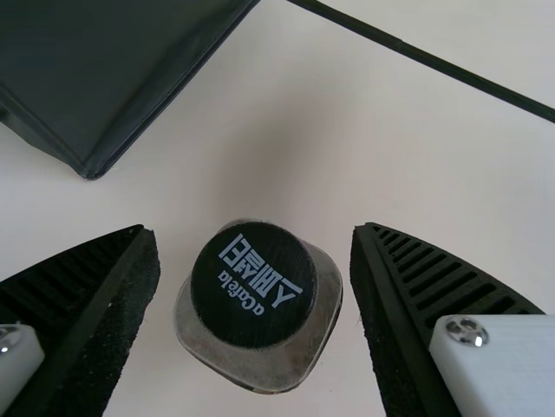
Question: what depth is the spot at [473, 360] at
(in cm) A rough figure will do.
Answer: 6 centimeters

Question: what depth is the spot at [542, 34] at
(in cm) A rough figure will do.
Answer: 36 centimeters

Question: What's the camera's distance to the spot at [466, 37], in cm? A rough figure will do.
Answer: 36 centimeters

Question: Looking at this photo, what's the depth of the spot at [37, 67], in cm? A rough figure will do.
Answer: 20 centimeters

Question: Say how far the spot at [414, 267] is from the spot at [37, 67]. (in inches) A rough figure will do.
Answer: 9 inches

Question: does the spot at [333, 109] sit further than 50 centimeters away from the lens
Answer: no

